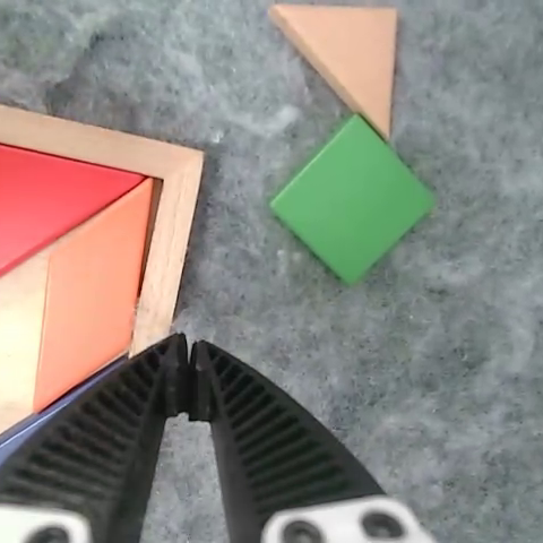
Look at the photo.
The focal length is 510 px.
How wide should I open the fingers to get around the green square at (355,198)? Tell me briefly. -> A grasp on the green square at (355,198) requires a jaw opening of about 3.6 centimeters.
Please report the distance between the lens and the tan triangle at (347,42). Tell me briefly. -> From the viewpoint of this photo, the tan triangle at (347,42) is 14.2 centimeters away.
